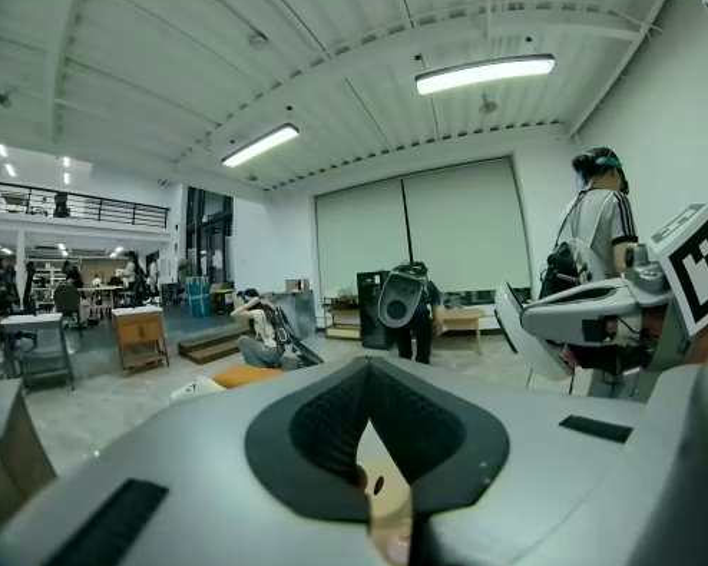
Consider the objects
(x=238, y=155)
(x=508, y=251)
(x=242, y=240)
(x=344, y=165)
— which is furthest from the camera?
(x=242, y=240)

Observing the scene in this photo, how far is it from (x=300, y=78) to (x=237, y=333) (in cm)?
363.2

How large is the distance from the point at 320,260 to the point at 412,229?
1.81 m

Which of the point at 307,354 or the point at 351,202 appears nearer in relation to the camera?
the point at 307,354

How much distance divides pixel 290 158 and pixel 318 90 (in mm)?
1517

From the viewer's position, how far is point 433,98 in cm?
182.8

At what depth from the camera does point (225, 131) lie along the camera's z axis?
2069 mm

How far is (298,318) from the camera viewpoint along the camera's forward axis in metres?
3.63

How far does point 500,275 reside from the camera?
9.361 ft

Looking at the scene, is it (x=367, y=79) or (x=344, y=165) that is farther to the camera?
(x=344, y=165)

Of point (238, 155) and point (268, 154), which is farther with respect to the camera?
point (268, 154)

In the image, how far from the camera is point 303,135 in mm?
2471

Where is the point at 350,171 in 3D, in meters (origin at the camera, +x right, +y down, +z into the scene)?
(-0.077, -1.947, 3.461)

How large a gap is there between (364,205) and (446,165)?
1.53m

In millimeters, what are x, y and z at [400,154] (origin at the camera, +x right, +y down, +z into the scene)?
(745, -2071, 3055)

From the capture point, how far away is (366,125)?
235.8 centimetres

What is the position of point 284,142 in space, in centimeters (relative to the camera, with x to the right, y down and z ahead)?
(-100.5, -194.2, 258.8)

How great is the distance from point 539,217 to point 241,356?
184.03 inches

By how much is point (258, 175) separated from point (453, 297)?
13.020 feet

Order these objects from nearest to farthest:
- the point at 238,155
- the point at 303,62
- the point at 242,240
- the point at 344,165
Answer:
the point at 303,62 → the point at 238,155 → the point at 344,165 → the point at 242,240

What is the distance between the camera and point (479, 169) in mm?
2748

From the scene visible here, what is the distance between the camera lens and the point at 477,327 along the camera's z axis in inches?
95.33

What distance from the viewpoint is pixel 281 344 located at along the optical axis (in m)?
2.44
